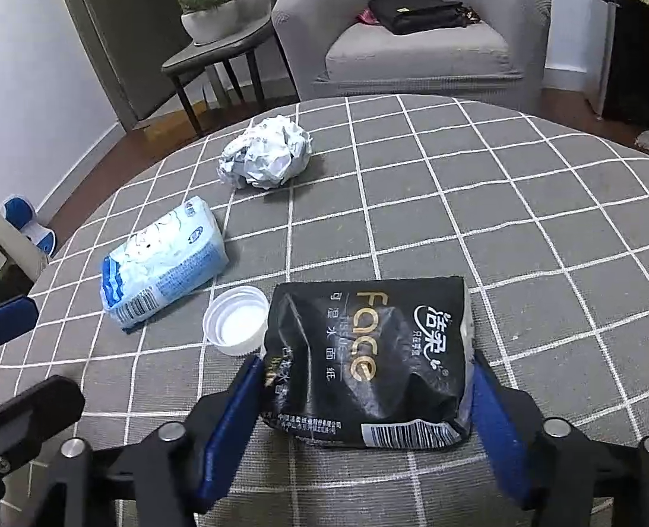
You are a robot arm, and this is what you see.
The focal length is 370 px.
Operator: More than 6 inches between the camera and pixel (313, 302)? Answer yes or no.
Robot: no
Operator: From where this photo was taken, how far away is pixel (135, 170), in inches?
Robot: 62.9 inches
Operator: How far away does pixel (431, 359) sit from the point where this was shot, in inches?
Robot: 4.0 inches
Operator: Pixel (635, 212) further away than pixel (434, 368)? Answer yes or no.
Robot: yes
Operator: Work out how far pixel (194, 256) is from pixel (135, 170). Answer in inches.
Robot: 68.5 inches
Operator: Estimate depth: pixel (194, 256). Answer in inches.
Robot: 6.7 inches
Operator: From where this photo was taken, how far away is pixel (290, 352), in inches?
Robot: 4.7 inches
